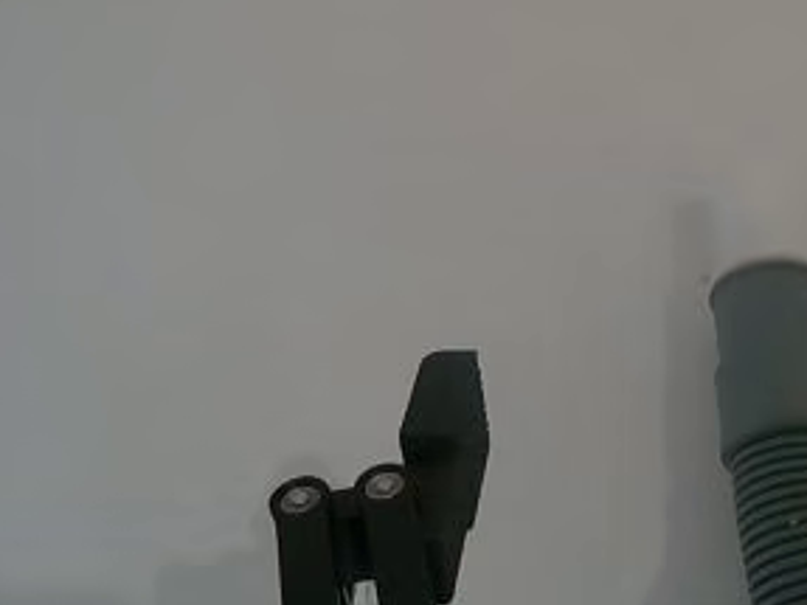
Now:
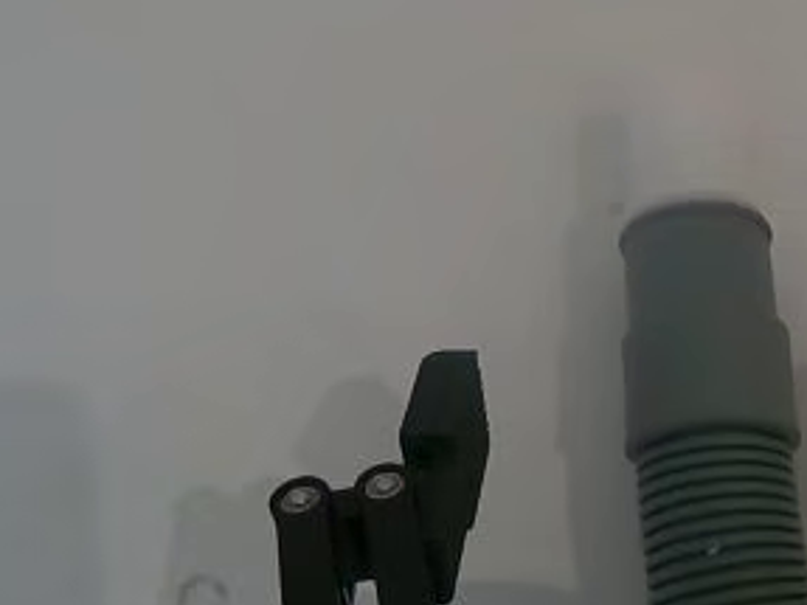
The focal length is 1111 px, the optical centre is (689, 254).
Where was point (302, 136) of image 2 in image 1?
[449, 233]
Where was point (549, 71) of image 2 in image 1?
[644, 174]
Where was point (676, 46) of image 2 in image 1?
[745, 149]
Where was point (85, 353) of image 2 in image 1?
[287, 408]
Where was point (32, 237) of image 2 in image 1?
[242, 320]
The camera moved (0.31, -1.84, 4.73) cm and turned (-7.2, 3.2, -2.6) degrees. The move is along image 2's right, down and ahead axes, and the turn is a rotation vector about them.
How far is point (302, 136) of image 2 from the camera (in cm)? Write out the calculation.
Same point in image 1: (449, 233)
Lens distortion: small
Without the rotation = (449, 233) rotated by (7.2, -3.2, 2.6) degrees = (385, 78)
Disparity in x = 385 - 302 = 83 px
Pixels from centre = 385 - 689 = -304 px
Depth = (focal length × move right - pixels from centre × move ahead) / disparity = (1111 × 0.31 - (-304) × 4.73) / 83 = (344.41 - (-1437.92)) / 83 = 1782.33 / 83 = 21.5 cm
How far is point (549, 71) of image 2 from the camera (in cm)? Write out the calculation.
Same point in image 1: (644, 174)
Lens distortion: small
Without the rotation = (644, 174) rotated by (7.2, -3.2, 2.6) degrees = (587, 28)
Disparity in y = 28 - 71 = -43 px
Pixels from centre = 28 - 254 = -226 px
Depth = (focal length × move down - pixels from centre × move ahead) / disparity = (1111 × (-1.84) - (-226) × 4.73) / (-43) = (-2044.24 - (-1068.98)) / (-43) = -975.26 / (-43) = 22.7 cm
